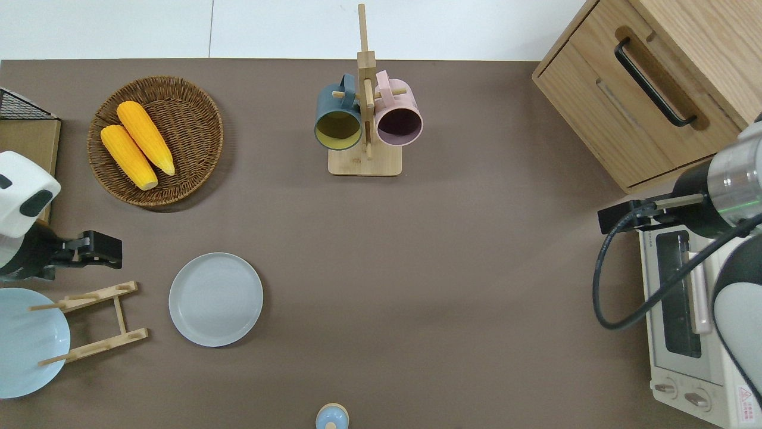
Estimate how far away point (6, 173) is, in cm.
40.9
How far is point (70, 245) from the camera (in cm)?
48.9
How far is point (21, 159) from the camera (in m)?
0.42
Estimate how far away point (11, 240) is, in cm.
40.3
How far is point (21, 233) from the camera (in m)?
0.41
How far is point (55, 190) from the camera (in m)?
0.42
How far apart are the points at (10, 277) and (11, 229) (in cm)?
8.1
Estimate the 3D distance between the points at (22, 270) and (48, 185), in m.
0.10
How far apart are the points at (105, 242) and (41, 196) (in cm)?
11.2
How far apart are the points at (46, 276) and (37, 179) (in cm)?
21.8
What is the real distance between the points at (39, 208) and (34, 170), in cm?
3.9
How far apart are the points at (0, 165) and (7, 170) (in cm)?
1.0
